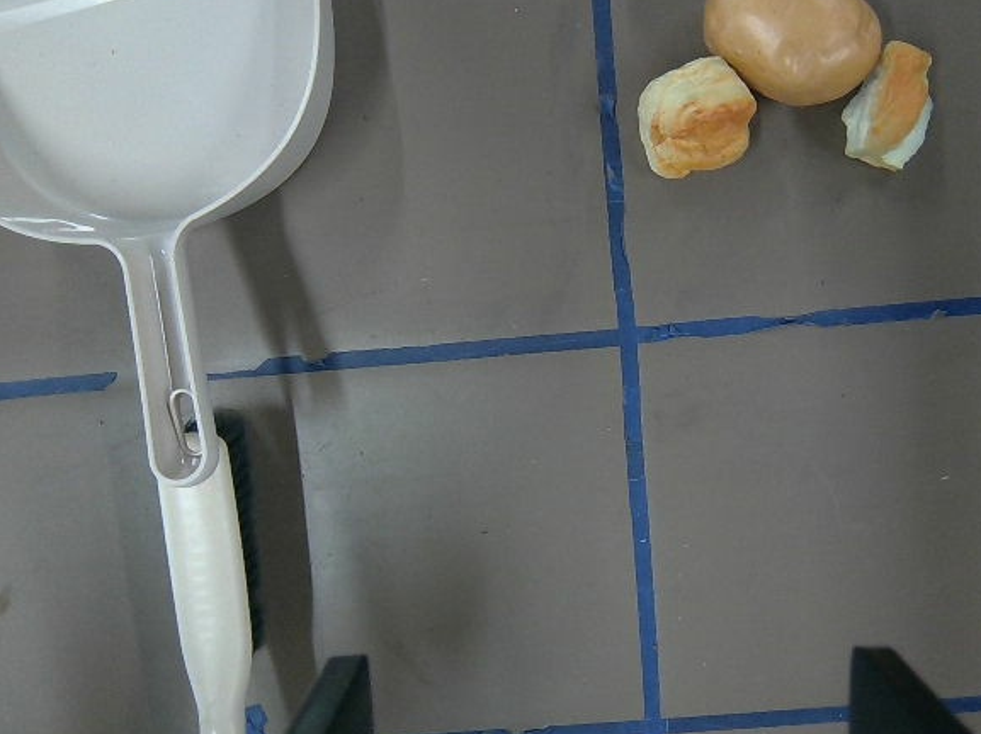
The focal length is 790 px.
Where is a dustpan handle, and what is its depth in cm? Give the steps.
Pixel: (155, 267)
Endpoints: (146, 238), (189, 484)
Size in the image = √((189 - 146)² + (484 - 238)²) = 250 px
Physical size ≈ 12.6 cm
Distance from the camera = focal length × physical size / size in the image = 790 × 12.6 / 250 = 39.8 cm
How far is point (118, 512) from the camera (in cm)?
47.6
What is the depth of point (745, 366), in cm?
45.6
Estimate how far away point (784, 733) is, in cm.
47.9
